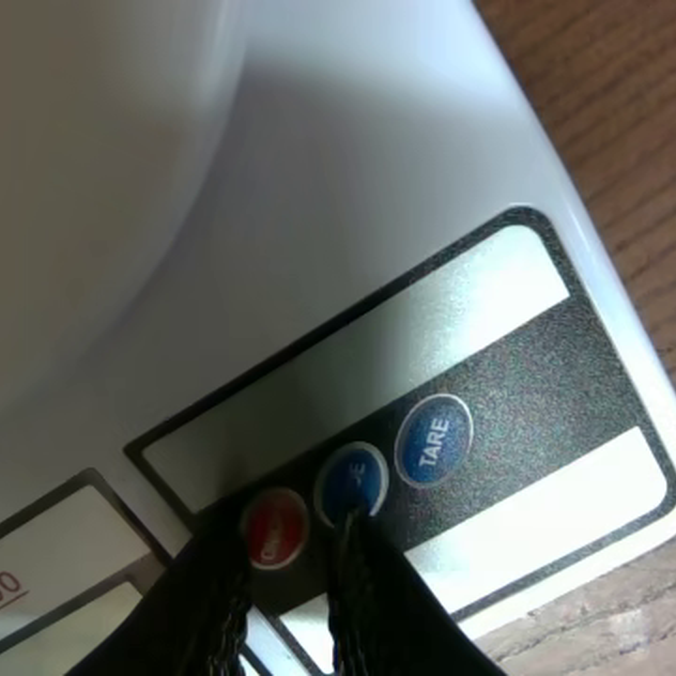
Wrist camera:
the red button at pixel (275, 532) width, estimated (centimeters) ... 1.0
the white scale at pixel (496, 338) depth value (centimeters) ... 8.7
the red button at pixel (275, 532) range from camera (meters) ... 0.095
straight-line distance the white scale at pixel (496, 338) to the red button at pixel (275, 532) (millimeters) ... 45
